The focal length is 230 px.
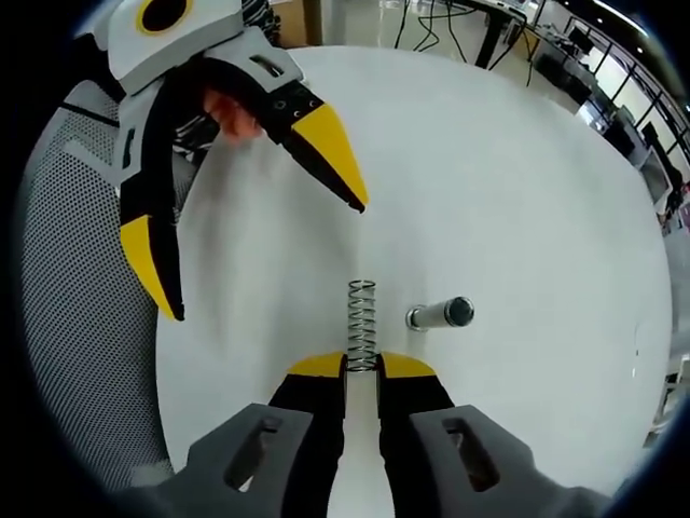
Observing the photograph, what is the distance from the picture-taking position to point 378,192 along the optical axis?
161 mm

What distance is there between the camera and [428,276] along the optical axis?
141 millimetres

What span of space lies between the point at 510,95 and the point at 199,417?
1.769 feet

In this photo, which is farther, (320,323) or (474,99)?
(474,99)

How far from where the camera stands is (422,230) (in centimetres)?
15.1

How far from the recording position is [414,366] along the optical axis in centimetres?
9.0

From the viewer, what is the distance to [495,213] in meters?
0.16

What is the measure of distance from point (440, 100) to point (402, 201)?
0.16 meters

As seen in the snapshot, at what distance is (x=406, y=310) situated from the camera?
13.4 cm

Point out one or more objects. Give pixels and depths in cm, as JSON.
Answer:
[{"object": "small steel spring", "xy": [363, 313], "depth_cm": 12.9}, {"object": "upright metal pin", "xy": [441, 313], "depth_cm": 8.5}]

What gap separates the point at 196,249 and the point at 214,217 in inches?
1.14

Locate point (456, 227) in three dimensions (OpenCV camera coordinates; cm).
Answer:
(7.4, -2.0, 15.3)

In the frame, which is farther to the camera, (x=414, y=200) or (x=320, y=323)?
(x=414, y=200)

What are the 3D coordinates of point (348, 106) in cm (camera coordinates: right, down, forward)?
(-0.5, -15.1, 19.6)

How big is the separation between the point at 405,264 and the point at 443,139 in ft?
0.43

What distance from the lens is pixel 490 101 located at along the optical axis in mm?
217

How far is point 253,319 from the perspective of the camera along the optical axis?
0.13m

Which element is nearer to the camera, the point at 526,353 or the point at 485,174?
the point at 526,353
